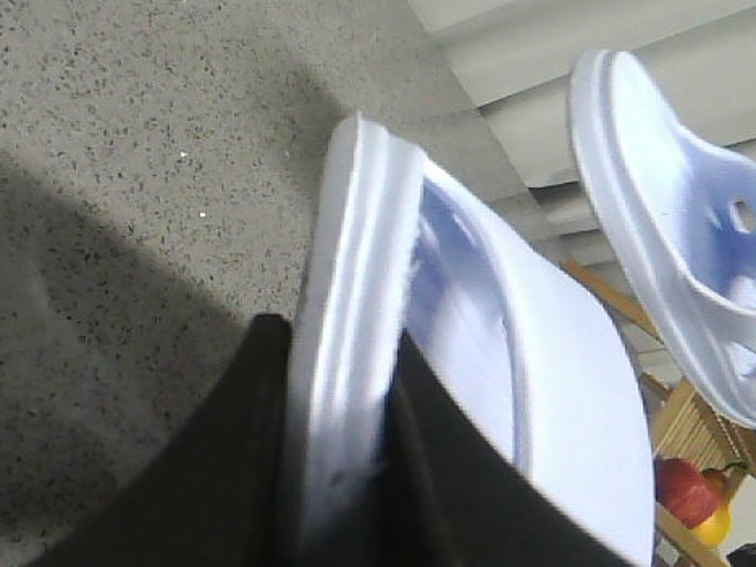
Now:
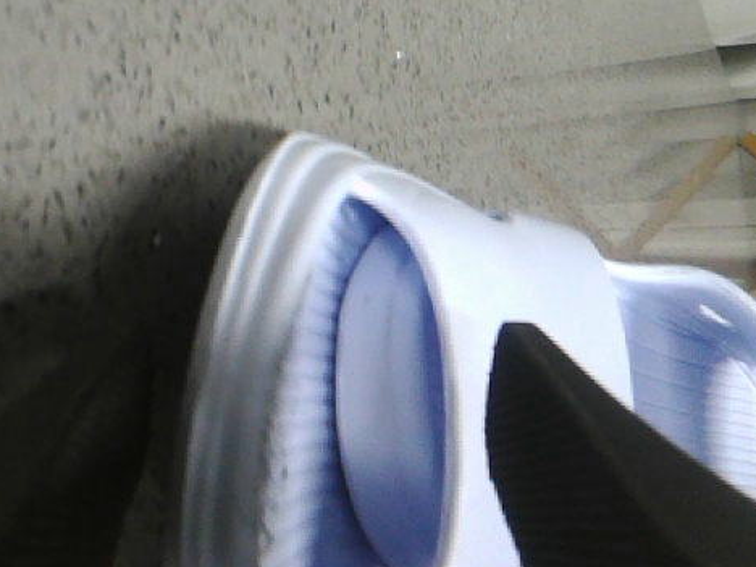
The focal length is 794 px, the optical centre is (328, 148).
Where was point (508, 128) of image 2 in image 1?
[289, 217]
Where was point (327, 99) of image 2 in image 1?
[122, 174]
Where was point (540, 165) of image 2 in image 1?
hidden
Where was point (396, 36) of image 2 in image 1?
[182, 140]
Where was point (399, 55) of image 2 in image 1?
[185, 153]
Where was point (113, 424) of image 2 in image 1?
on the gripper
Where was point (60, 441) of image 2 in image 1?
on the gripper
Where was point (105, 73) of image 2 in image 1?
out of view
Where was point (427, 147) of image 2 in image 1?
[210, 218]
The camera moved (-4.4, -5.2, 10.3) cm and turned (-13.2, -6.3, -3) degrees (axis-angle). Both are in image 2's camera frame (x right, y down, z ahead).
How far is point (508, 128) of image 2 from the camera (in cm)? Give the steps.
In image 1: (289, 217)
Lens distortion: small
Corrected for the turn = (289, 217) rotated by (13.2, 6.3, 3) degrees = (378, 33)
Shift in x = 378 - 508 = -130 px
Pixels from centre = 378 - 328 = 50 px
Depth = (focal length · move right - pixels from centre · move ahead) / shift = (794 · (-4.4) - 50 · 10.3) / (-130) = (-3493.6 - 515) / (-130) = -4008.6 / (-130) = 30.8 cm
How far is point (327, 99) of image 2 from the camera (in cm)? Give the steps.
In image 1: (122, 174)
Lens distortion: small
Corrected for the turn = (122, 174) rotated by (13.2, 6.3, 3) degrees = (214, -18)
Shift in y = -18 - 99 = -117 px
Pixels from centre = -18 - 148 = -166 px
Depth = (focal length · move down - pixels from centre · move ahead) / shift = (794 · (-5.2) - (-166) · 10.3) / (-117) = (-4128.8 - (-1709.8)) / (-117) = -2419 / (-117) = 20.7 cm
